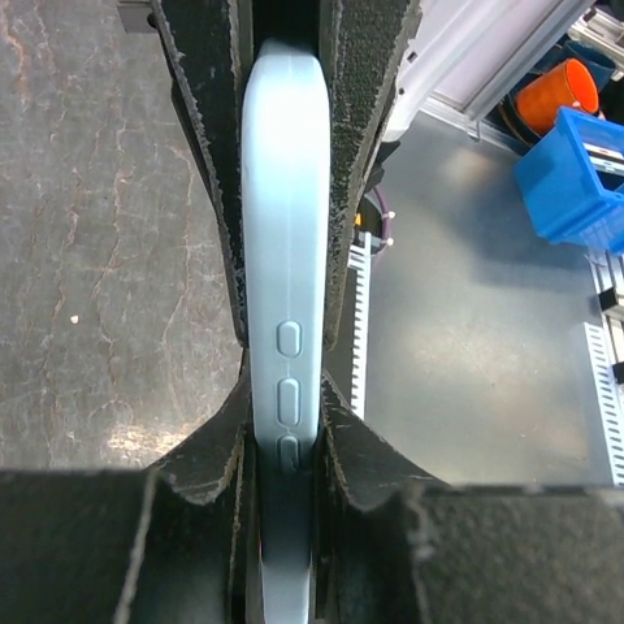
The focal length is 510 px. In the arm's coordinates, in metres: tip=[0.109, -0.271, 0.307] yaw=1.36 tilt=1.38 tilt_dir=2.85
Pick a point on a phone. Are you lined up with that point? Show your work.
Phone: at (284, 195)
Going straight down, the gripper lands at: (287, 377)
Gap right in the image ≈ -0.031 m
Gap up in the image ≈ -0.008 m (measured parallel to the ground, though from here the point appears above the landing spot)
Image right, in the arm's axes = (cos(yaw), sin(yaw)) = (cos(1.36), sin(1.36)) = (0.209, 0.978)
Image up, in the arm's axes = (-sin(yaw), cos(yaw)) = (-0.978, 0.209)
Move = gap right · image right + gap up · image up = -0.031 · (0.209, 0.978) + (-0.008) · (-0.978, 0.209) = (0.001, -0.032) m
Target = tip + move = (0.109, -0.271) + (0.001, -0.032) = (0.110, -0.303) m
Length of the move = √(0.001² + (-0.032)²) = 0.032 m
Lined up (within 0.02 m)? 0.032 ≥ 0.02, so no
